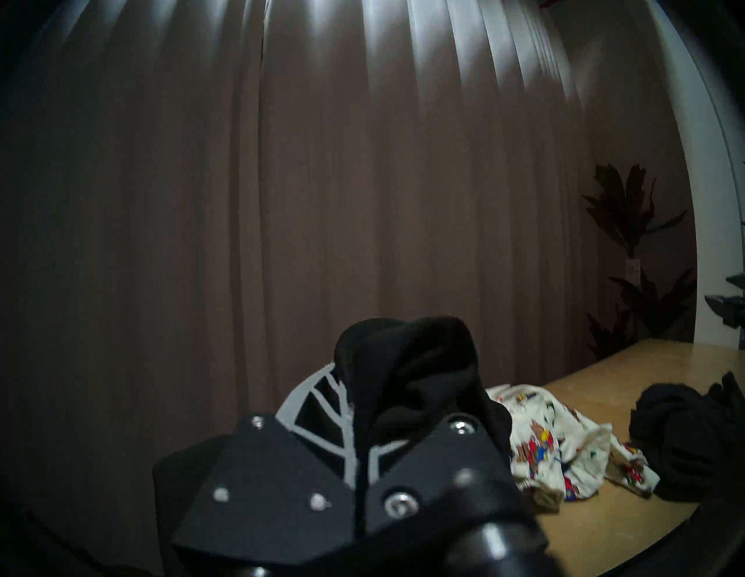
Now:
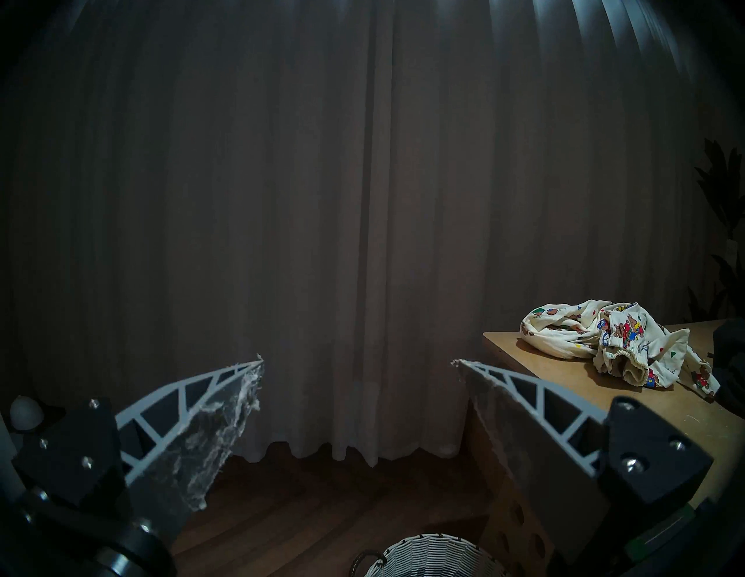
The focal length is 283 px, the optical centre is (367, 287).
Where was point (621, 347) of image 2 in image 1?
[527, 476]
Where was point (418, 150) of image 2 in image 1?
[293, 212]
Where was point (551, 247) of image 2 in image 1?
[442, 298]
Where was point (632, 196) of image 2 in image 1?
[517, 237]
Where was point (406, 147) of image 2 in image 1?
[280, 209]
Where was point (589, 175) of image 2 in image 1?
[472, 223]
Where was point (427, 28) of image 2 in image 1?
[298, 79]
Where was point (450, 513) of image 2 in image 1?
out of view
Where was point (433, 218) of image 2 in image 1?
[317, 284]
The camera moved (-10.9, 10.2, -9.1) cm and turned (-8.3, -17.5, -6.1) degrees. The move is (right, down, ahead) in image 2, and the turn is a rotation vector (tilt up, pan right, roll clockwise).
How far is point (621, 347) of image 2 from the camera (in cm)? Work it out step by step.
Same point in image 1: (527, 476)
Lens distortion: too large to triangulate
Estimated depth ≈ 31.3 cm
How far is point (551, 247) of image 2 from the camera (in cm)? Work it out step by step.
Same point in image 1: (442, 298)
Lens distortion: too large to triangulate
Estimated depth ≈ 107.2 cm
